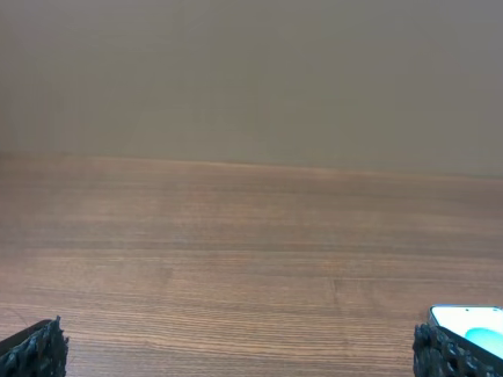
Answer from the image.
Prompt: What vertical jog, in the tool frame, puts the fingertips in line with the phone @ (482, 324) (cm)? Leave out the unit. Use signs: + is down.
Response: +16.1

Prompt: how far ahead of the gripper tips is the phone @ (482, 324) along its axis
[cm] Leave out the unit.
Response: 17.8

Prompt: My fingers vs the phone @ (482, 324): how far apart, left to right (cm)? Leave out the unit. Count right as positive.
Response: +20.6

